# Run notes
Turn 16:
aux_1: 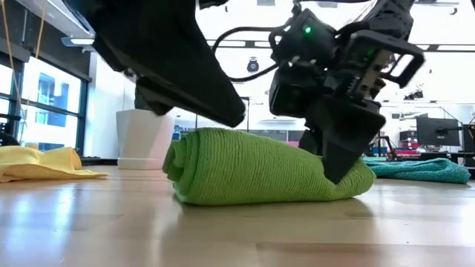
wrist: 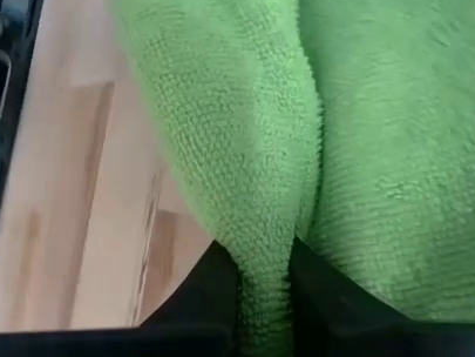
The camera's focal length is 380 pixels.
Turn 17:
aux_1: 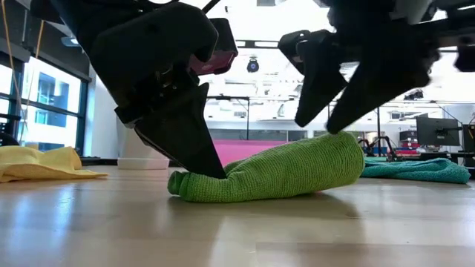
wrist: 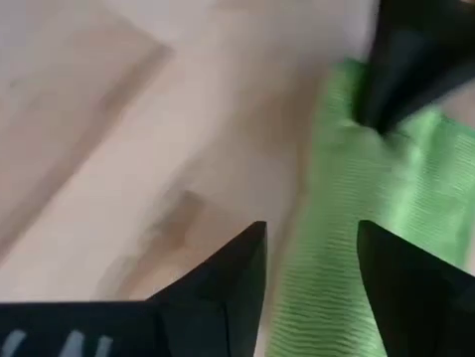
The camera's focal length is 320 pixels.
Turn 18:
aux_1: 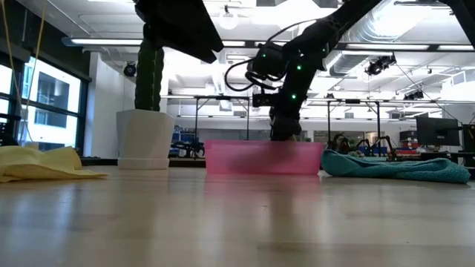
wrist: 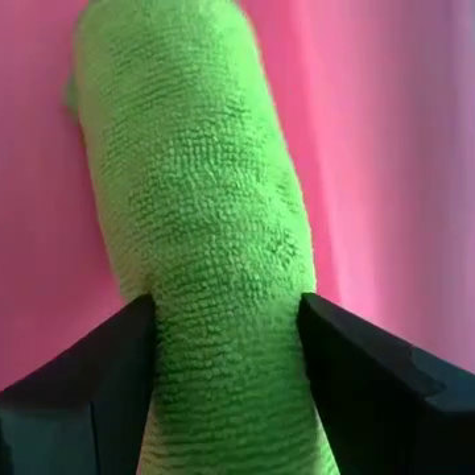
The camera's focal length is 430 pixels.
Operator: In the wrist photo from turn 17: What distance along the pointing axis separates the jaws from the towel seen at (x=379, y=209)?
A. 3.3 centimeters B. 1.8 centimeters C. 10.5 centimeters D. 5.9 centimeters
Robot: D. 5.9 centimeters
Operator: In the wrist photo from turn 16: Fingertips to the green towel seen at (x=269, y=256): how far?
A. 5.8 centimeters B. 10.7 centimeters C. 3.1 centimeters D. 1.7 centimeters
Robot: D. 1.7 centimeters
